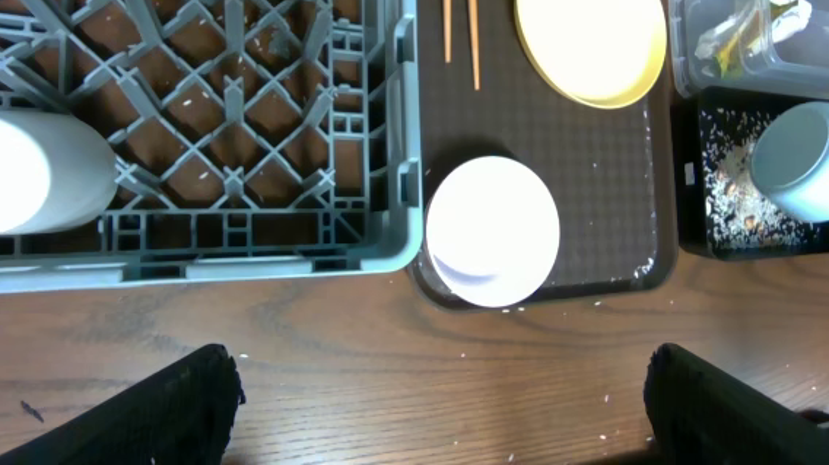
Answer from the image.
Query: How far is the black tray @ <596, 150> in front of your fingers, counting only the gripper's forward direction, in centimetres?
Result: 38.3 centimetres
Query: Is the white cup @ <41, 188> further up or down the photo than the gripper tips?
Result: up
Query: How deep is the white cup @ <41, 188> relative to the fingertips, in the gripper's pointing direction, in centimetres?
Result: 13.5 centimetres
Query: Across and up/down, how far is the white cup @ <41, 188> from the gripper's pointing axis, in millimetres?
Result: 190 millimetres left and 21 millimetres down
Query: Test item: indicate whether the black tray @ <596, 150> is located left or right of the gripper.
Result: right
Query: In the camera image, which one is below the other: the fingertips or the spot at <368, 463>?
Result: the spot at <368, 463>
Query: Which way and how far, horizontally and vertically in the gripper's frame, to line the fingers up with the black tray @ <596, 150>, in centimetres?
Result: 16.2 centimetres right and 9.1 centimetres down
